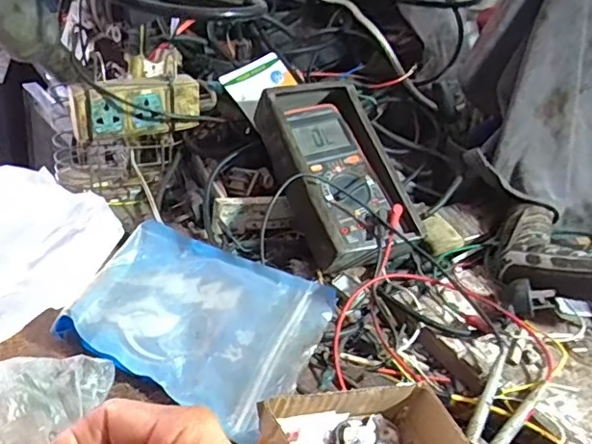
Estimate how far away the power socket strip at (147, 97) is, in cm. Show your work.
Edges: (69, 114), (200, 101)
True size ≈ 13.7 cm
Size in pixels = √((200 - 69)² + (114 - 101)²) = 132 px
Focal length ≈ 550 px
Depth = focal length · true size / size in pixels = 550 · 13.7 / 132 = 57.1 cm
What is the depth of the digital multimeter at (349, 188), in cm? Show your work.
Edges: (280, 86), (369, 264)
True size ≈ 20.9 cm
Size in pixels = √((369 - 280)² + (264 - 86)²) = 199 px
Depth = focal length · true size / size in pixels = 550 · 20.9 / 199 = 57.8 cm
